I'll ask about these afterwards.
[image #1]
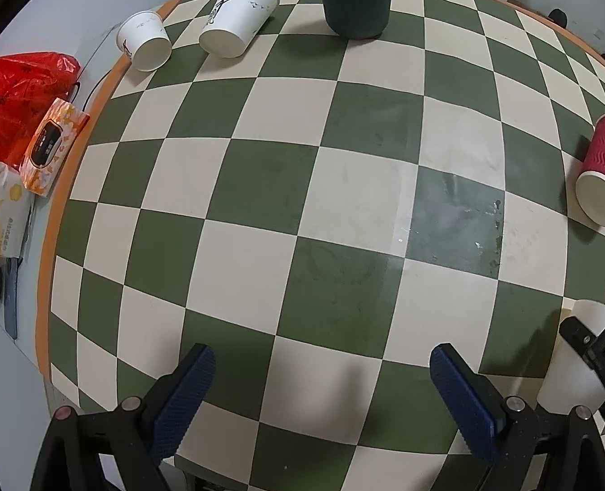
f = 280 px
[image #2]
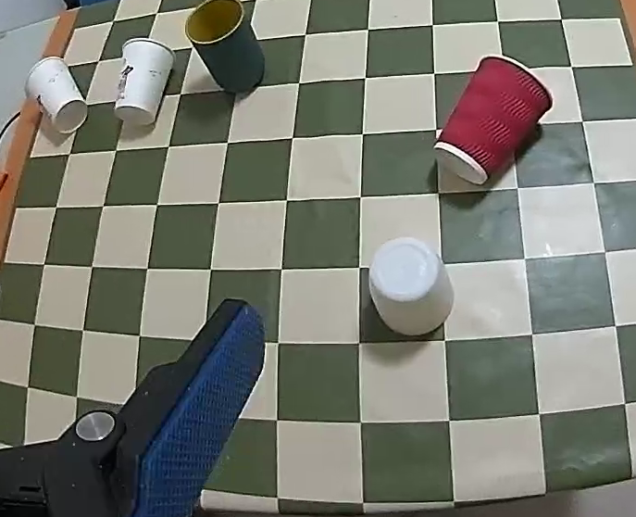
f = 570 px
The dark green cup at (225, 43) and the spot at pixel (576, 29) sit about 41 cm from each other.
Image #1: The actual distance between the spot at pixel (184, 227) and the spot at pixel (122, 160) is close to 13 cm.
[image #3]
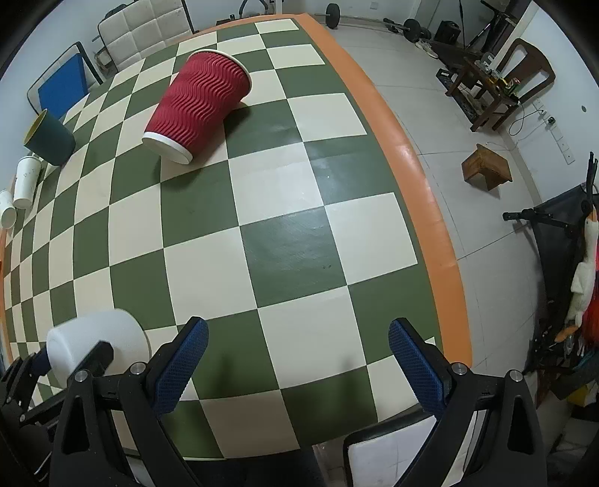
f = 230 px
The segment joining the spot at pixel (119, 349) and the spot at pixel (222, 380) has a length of 12 cm.
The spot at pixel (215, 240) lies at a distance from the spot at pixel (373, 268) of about 14 cm.
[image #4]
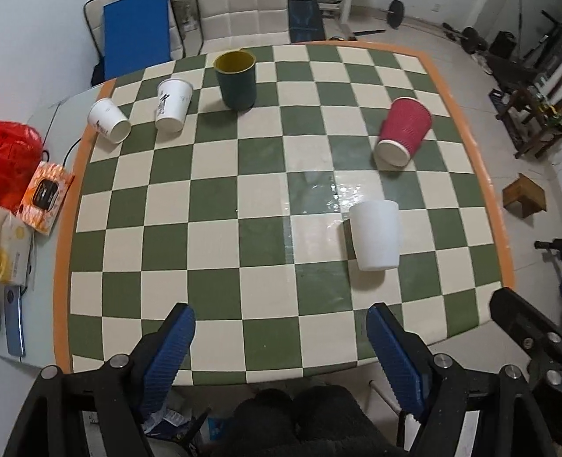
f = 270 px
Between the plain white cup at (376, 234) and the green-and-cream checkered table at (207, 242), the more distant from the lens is the green-and-cream checkered table.
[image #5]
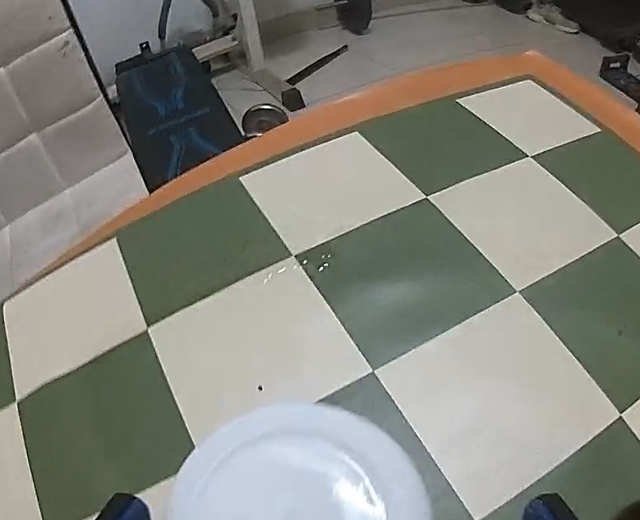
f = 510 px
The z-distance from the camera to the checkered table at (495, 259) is 24 cm.
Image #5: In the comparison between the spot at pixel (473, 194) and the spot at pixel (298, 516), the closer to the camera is the spot at pixel (298, 516).
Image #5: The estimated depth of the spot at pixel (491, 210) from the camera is 26 cm.
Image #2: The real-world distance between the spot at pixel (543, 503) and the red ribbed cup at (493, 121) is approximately 88 cm.
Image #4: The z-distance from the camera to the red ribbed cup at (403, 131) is 39 cm.
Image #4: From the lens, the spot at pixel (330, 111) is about 48 cm away.
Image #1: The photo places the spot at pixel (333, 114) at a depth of 21 cm.
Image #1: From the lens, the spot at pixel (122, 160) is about 25 cm away.
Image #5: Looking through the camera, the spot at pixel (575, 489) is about 16 cm away.
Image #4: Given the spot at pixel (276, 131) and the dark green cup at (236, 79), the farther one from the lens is the spot at pixel (276, 131).
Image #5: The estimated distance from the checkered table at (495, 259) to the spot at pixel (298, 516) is 18 cm.
